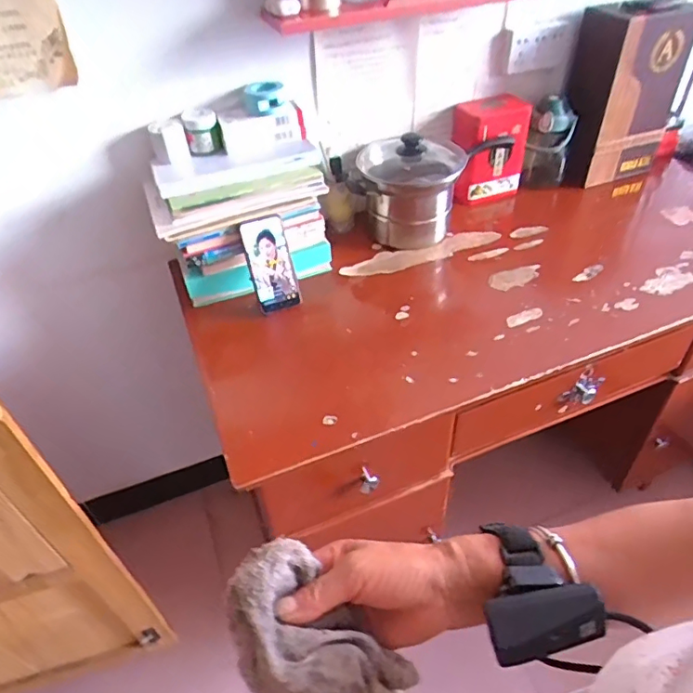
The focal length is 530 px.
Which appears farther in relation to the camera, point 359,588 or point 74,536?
point 74,536

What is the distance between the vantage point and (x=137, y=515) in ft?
4.925

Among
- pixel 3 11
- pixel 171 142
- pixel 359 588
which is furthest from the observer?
pixel 171 142

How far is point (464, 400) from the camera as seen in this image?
2.638 ft

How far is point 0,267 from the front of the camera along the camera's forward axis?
3.676 feet

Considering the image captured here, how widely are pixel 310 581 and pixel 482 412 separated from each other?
59.1 cm

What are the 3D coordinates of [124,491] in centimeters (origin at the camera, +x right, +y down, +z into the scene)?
(-62.0, 40.7, 148.4)

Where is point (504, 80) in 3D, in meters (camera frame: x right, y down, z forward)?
(0.320, -0.538, 1.073)

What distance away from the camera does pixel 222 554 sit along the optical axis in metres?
1.561

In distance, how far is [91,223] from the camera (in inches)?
42.53

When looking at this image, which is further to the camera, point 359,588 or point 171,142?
point 171,142

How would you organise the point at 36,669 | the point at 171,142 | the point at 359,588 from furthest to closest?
1. the point at 36,669
2. the point at 171,142
3. the point at 359,588

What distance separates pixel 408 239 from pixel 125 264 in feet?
2.021

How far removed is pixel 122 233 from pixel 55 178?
0.369m

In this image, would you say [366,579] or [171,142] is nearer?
[366,579]

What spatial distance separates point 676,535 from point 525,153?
1.008 meters

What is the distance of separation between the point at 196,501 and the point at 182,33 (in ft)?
3.911

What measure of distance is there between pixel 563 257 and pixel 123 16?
0.984 meters

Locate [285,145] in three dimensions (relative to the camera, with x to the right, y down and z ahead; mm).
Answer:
(-110, -365, 963)

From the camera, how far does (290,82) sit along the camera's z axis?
3.361 feet

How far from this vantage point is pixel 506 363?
82.3cm

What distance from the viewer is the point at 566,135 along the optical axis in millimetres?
1120

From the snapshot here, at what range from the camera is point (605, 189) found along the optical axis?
1.174 metres
